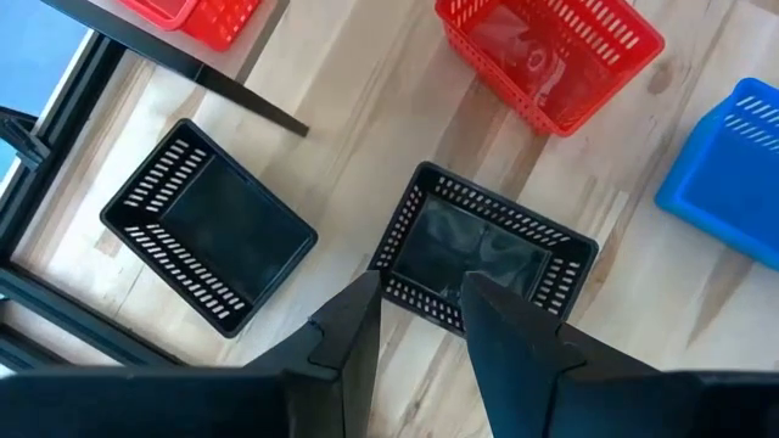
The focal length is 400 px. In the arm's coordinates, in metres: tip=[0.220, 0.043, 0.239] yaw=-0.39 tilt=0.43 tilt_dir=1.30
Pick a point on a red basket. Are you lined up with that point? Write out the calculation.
Red basket: pixel (555, 50)
Going straight down, the gripper lands at: (419, 264)
Error right in the picture ≈ 0.131 m
Error up in the picture ≈ 0.203 m
Picture right, in the arm's axes = (cos(yaw), sin(yaw)) = (cos(-0.39), sin(-0.39)) = (0.925, -0.380)
Picture up, in the arm's axes = (-sin(yaw), cos(yaw)) = (0.380, 0.925)
Move = error right × picture right + error up × picture up = 0.131 × (0.925, -0.380) + 0.203 × (0.380, 0.925) = (0.198, 0.138) m
Target = tip + move = (0.220, 0.043) + (0.198, 0.138) = (0.418, 0.181) m
Distance to move = √(0.198² + 0.138²) = 0.241 m
Lined up (within 0.02 m)? 0.241 ≥ 0.02, so no
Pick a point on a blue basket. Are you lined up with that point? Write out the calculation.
Blue basket: pixel (718, 192)
Going straight down, the gripper lands at: (419, 264)
Error right in the picture ≈ 0.273 m
Error up in the picture ≈ 0.066 m
Picture right, in the arm's axes = (cos(yaw), sin(yaw)) = (cos(-0.39), sin(-0.39)) = (0.925, -0.380)
Picture up, in the arm's axes = (-sin(yaw), cos(yaw)) = (0.380, 0.925)
Move = error right × picture right + error up × picture up = 0.273 × (0.925, -0.380) + 0.066 × (0.380, 0.925) = (0.278, -0.043) m
Target = tip + move = (0.220, 0.043) + (0.278, -0.043) = (0.498, 0.000) m
Distance to move = √(0.278² + (-0.043)²) = 0.281 m
Lined up (within 0.02 m)? 0.281 ≥ 0.02, so no
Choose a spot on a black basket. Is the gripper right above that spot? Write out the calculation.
Black basket: pixel (209, 229)
Going straight down, the gripper lands at: (419, 264)
Error right in the picture ≈ -0.201 m
Error up in the picture ≈ 0.034 m
Picture right, in the arm's axes = (cos(yaw), sin(yaw)) = (cos(-0.39), sin(-0.39)) = (0.925, -0.380)
Picture up, in the arm's axes = (-sin(yaw), cos(yaw)) = (0.380, 0.925)
Move = error right × picture right + error up × picture up = -0.201 × (0.925, -0.380) + 0.034 × (0.380, 0.925) = (-0.173, 0.108) m
Target = tip + move = (0.220, 0.043) + (-0.173, 0.108) = (0.047, 0.151) m
Distance to move = √((-0.173)² + 0.108²) = 0.204 m
Lined up (within 0.02 m)? 0.204 ≥ 0.02, so no
